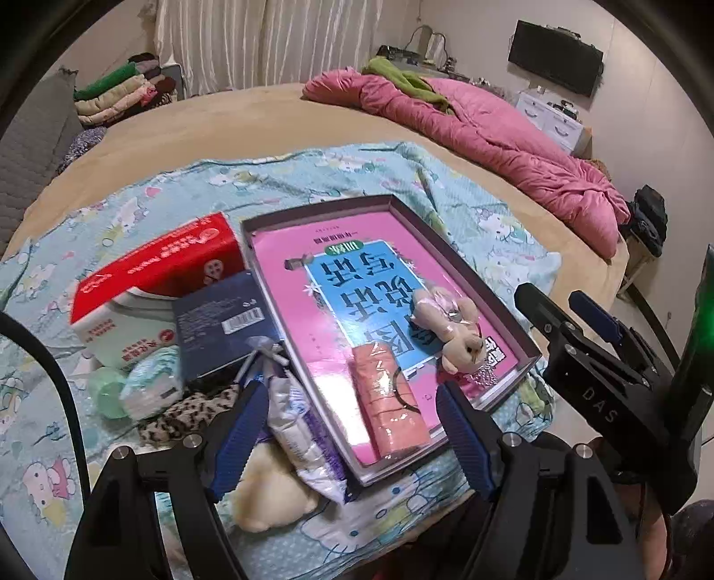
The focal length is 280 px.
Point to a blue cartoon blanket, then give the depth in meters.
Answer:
(312, 174), 0.454 meters

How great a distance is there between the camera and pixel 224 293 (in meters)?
0.19

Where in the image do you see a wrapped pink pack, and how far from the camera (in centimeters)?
[388,402], 20.2 centimeters

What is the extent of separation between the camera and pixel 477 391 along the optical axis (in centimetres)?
23.6

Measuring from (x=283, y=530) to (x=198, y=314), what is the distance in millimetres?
174

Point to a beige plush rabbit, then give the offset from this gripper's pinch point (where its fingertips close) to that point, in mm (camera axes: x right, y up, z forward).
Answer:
[450,325], offset (90, 22, 115)

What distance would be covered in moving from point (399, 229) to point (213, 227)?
0.25 meters

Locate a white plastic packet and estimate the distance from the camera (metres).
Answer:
(299,428), 0.147 metres

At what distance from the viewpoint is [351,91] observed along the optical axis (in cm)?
77.2

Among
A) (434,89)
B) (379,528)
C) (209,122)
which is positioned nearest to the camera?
(379,528)

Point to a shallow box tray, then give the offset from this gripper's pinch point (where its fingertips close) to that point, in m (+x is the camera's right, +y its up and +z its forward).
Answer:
(392, 202), offset (0.058, 0.198, 0.251)

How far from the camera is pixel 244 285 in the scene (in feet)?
0.66

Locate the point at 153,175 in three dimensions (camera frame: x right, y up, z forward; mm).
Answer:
(-431, 294, 414)

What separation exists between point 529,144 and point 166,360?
3.227 feet

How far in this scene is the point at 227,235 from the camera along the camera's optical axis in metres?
0.20

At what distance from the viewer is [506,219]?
0.44 metres

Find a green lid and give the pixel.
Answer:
[107, 393]

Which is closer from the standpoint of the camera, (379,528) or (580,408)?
(580,408)

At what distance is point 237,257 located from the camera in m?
0.21

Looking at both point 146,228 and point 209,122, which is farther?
point 209,122

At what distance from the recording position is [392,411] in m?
0.20

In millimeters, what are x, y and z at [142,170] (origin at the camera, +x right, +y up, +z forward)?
(-491, 330, 429)

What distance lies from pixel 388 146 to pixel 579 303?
0.59 meters
